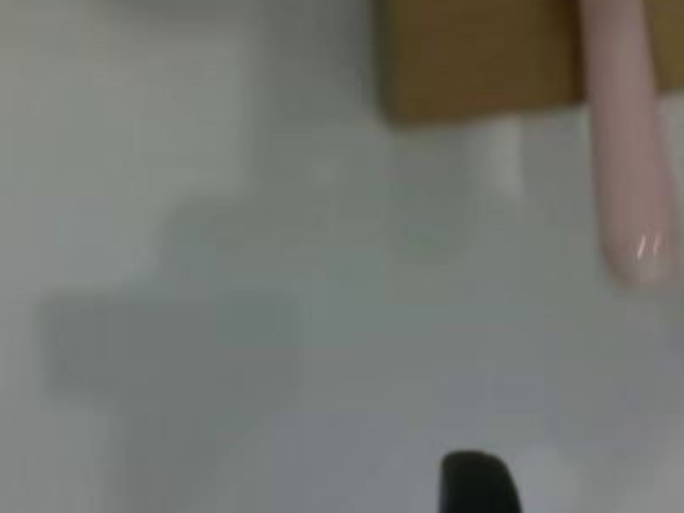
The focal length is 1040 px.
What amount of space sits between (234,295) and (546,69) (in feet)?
0.270

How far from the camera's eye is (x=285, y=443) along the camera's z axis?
234 mm

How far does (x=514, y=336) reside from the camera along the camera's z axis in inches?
9.15

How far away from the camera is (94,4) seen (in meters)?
0.217

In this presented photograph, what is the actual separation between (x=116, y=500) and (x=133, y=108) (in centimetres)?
8.8

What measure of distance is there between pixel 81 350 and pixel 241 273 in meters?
0.039

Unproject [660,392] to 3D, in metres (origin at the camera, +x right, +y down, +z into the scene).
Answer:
(0.072, 0.031, 0.236)

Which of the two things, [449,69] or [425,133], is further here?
[425,133]

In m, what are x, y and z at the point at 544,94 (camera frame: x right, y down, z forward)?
(0.037, -0.030, 0.193)

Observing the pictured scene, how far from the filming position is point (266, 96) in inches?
8.72

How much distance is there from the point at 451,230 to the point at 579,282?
1.21 inches

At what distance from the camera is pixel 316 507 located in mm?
237

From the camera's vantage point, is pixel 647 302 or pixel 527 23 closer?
pixel 527 23

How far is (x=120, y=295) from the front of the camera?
0.743 feet

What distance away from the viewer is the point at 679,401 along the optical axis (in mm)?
237

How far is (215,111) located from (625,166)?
8.7 centimetres

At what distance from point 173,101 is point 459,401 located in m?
0.091

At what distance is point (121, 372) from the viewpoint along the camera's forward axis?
22.9 centimetres

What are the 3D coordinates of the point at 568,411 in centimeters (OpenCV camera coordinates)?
(5.1, 3.5, 23.6)

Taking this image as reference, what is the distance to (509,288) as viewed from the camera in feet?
0.757

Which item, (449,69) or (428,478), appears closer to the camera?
(449,69)
